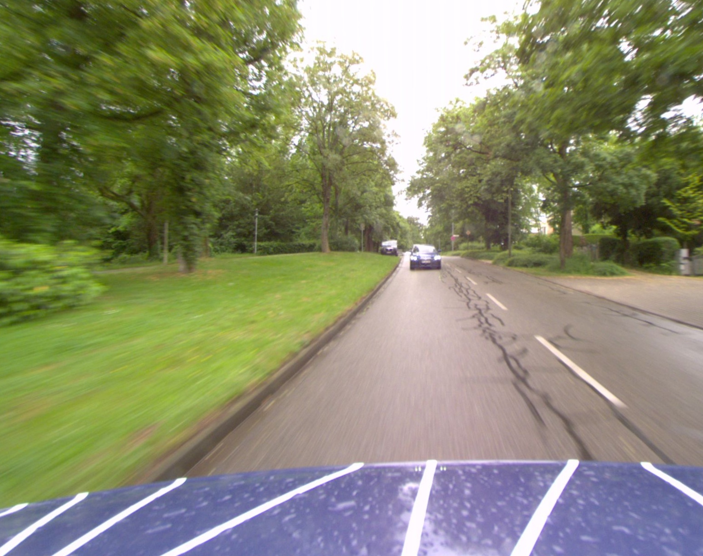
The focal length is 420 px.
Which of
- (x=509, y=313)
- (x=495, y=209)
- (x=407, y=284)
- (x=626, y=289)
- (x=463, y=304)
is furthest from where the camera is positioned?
(x=495, y=209)

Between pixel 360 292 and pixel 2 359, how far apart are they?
7.89 metres

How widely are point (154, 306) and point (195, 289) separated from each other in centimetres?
331

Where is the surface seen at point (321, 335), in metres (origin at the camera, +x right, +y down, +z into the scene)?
(-0.43, 0.97, 7.51)

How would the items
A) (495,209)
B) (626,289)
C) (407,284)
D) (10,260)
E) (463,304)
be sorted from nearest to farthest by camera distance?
(10,260), (463,304), (626,289), (407,284), (495,209)

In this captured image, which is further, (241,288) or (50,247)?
(241,288)

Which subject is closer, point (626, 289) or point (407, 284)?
point (626, 289)

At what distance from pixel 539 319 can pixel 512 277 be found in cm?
1206

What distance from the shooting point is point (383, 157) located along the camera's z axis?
27282 millimetres

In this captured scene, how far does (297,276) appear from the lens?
1742 centimetres

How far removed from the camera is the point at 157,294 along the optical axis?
42.9 ft

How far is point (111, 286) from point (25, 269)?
6831mm

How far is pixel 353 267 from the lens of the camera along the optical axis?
23097mm

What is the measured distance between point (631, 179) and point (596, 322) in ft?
35.1

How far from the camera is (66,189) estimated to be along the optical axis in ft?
35.7

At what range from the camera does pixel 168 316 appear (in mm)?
9439

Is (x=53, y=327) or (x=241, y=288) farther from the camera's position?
(x=241, y=288)

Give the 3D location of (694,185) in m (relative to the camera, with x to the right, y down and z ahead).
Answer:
(17.11, -4.56, 17.78)

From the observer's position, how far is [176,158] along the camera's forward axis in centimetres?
1533

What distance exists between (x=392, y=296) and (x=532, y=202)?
106 feet

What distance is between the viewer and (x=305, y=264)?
924 inches

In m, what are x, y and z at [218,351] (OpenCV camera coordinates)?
(-1.83, 1.04, 6.66)

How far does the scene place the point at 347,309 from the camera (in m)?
10.1
